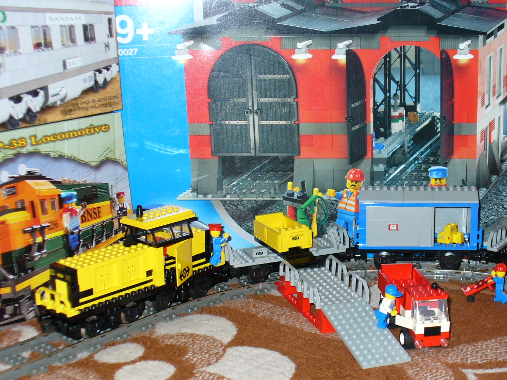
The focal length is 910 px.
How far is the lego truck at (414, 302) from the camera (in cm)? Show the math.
Opposite edges: (410, 263), (410, 348)
Real span ≈ 8.2 cm
Span in the image = 348 - 263 = 85 px
Distance from the camera = focal length · real span / span in the image = 910 · 8.2 / 85 = 87.8 cm
